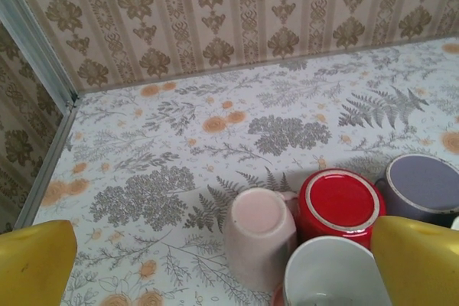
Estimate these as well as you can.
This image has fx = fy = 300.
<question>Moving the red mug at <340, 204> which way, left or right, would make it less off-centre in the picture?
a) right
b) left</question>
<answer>b</answer>
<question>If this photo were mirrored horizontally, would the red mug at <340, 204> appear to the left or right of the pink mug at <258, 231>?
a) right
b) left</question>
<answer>b</answer>
